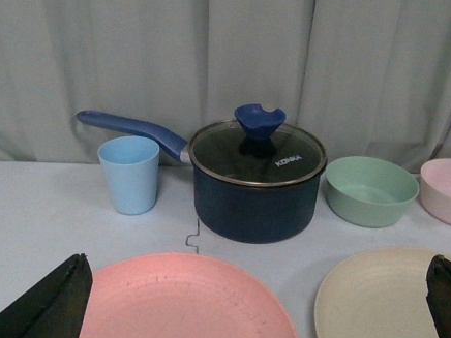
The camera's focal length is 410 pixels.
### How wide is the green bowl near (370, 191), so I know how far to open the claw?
0.118 m.

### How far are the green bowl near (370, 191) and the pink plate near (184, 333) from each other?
0.357 m.

